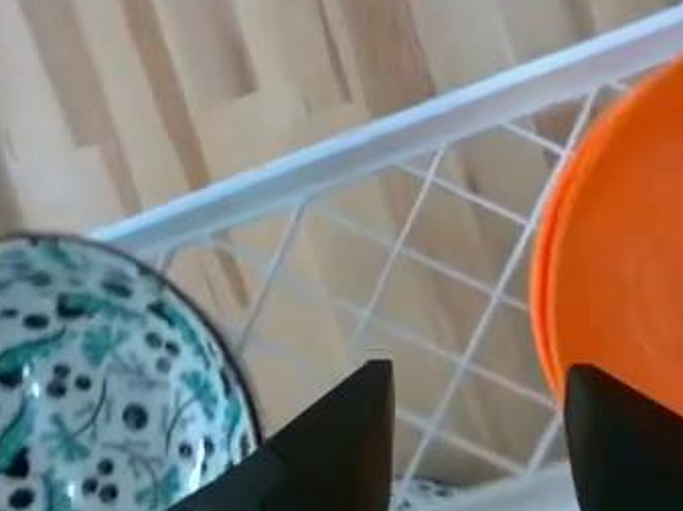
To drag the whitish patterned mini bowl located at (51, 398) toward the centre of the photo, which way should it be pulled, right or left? right
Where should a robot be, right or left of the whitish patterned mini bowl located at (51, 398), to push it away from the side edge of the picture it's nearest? left
